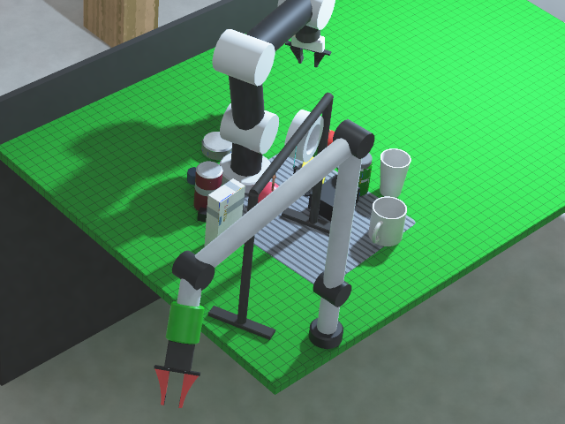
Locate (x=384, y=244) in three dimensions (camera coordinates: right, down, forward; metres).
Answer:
(0.251, 0.079, 4.005)

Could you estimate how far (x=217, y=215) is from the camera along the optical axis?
385.3 cm

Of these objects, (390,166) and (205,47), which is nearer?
(390,166)

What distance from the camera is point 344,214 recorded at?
136.87 inches

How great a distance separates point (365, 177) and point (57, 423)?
4.044 ft

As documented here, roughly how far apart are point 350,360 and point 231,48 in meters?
1.448

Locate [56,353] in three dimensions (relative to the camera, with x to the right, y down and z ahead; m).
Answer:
(-0.676, 0.423, 4.850)

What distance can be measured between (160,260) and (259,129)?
40.8 centimetres

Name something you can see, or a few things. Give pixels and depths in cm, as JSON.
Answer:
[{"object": "cup", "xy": [393, 171], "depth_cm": 408.4}]

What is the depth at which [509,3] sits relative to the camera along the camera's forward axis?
192.59 inches

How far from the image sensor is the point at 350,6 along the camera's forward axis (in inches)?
189.30

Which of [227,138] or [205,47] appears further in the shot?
[205,47]

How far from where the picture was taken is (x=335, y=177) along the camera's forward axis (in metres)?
4.120

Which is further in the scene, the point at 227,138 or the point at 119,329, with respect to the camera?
the point at 119,329

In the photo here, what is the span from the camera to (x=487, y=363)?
4984 mm

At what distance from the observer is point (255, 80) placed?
3.815 m

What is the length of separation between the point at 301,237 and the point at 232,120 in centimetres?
33.5

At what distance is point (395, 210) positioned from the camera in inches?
158.79
